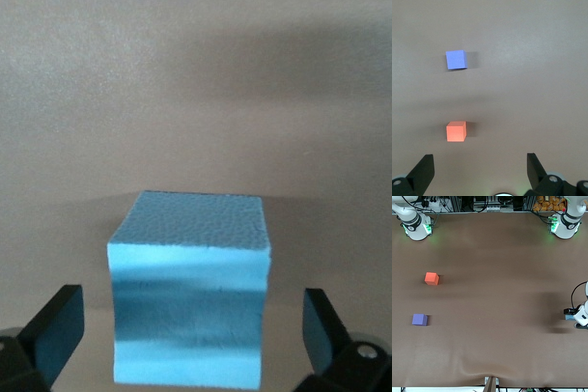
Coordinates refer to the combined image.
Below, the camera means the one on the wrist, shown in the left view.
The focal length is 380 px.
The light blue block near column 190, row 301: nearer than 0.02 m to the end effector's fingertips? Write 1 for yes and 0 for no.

0

